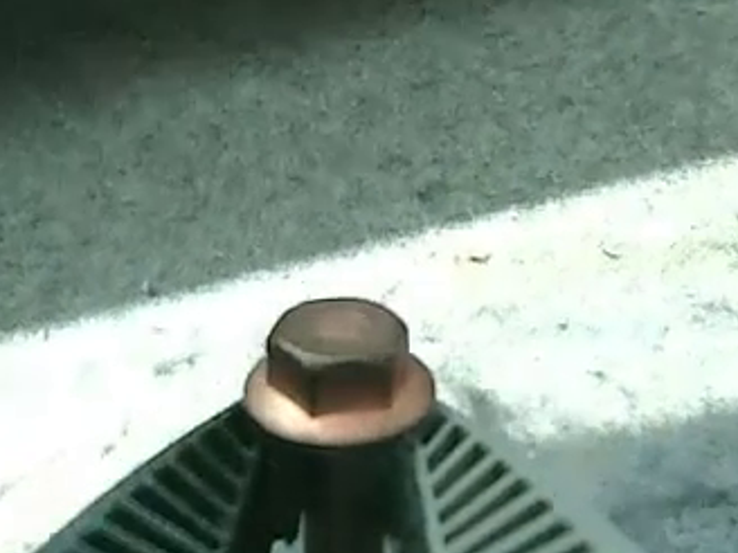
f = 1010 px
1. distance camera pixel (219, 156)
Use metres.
0.354 metres
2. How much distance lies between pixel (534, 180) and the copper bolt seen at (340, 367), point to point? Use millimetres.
242 millimetres
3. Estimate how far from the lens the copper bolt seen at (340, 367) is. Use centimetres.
11.2 centimetres
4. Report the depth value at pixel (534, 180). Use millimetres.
343 millimetres
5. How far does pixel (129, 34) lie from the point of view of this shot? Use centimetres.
38.2 centimetres
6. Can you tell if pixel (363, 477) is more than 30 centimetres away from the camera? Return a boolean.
False
